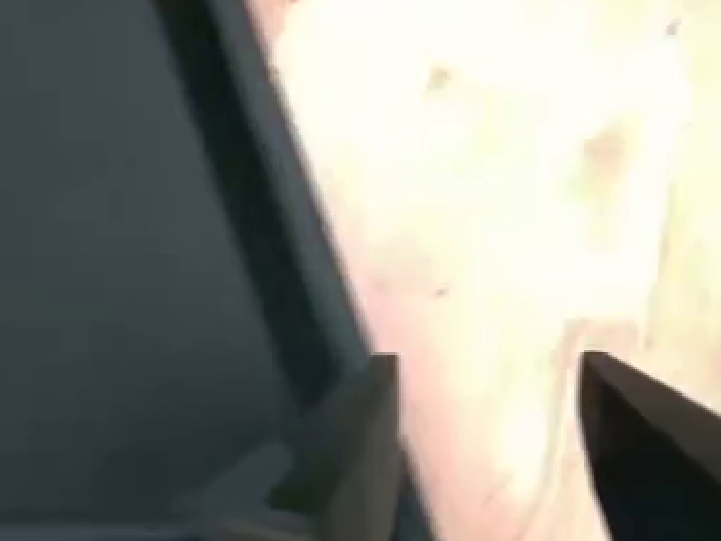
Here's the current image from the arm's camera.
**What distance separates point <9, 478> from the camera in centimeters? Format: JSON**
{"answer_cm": 16.4}

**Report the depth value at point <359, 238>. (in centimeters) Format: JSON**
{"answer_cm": 18.8}

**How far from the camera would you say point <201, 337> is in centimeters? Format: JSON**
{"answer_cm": 17.9}

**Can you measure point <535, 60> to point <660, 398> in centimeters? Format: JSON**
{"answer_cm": 15.7}

